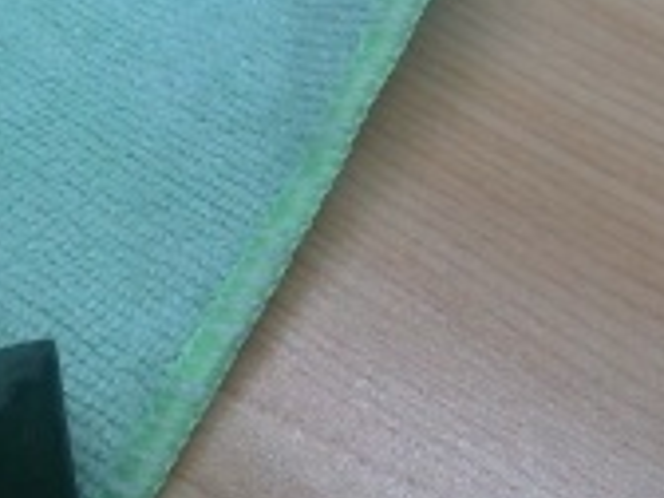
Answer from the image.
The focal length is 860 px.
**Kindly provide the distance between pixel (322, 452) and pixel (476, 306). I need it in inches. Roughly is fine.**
1 in

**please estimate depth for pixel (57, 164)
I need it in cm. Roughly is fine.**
11 cm

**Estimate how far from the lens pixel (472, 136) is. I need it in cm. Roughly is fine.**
12 cm

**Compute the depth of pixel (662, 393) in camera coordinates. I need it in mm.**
99 mm

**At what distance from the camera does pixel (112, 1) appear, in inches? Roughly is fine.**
5 in

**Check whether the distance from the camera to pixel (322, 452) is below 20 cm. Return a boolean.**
true

